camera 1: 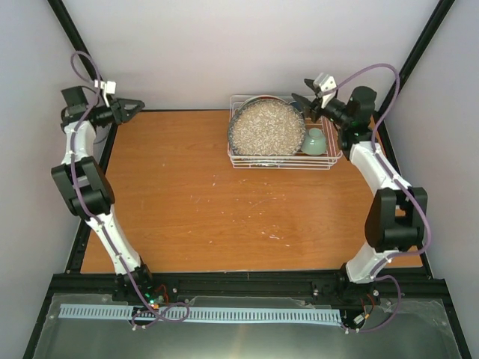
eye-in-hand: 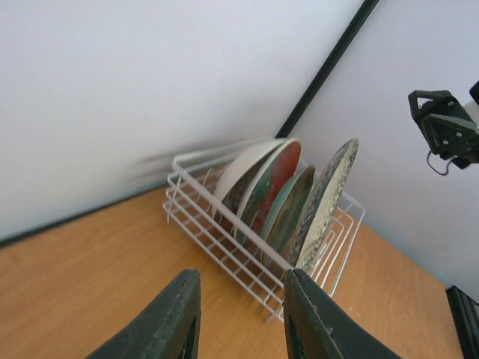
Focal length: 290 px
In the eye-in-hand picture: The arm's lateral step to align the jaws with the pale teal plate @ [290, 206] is 9 centimeters right.
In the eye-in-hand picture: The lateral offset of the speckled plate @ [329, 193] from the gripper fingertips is 12 centimeters right.
